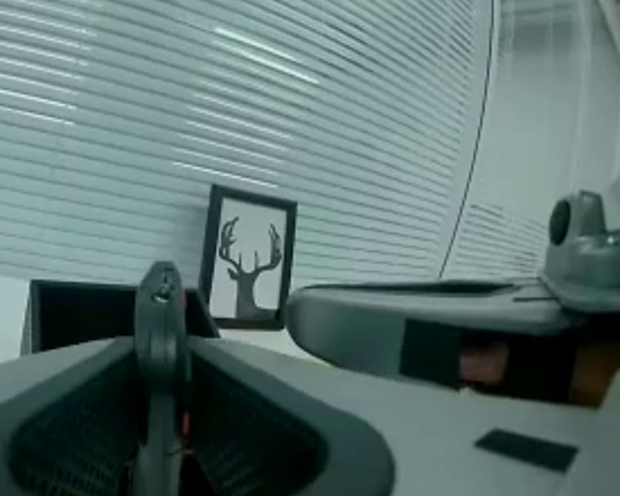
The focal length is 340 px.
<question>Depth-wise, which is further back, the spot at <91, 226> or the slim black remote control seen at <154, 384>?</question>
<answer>the spot at <91, 226></answer>
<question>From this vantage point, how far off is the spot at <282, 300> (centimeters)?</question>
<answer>about 57.7 cm</answer>
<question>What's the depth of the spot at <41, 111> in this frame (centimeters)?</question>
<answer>about 31.6 cm</answer>
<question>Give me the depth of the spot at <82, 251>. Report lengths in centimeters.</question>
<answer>about 42.0 cm</answer>
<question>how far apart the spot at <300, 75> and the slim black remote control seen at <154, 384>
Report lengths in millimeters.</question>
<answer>about 564 mm</answer>
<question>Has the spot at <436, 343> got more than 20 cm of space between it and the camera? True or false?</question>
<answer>false</answer>
